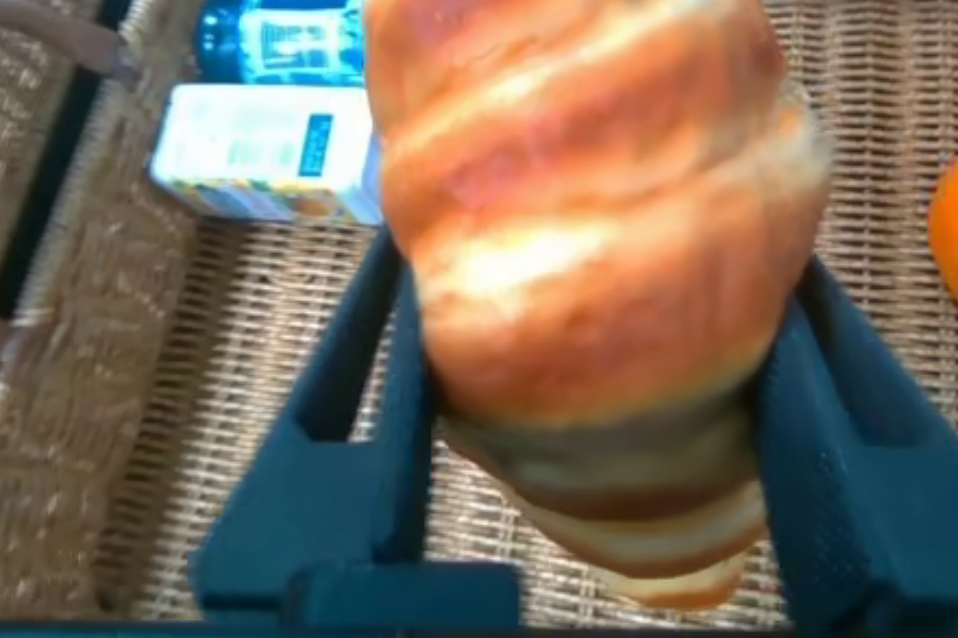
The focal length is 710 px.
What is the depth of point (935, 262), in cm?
25.0
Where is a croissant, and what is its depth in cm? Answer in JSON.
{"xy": [588, 201], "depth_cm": 8.4}
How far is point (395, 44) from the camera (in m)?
0.092
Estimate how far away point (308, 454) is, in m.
0.079
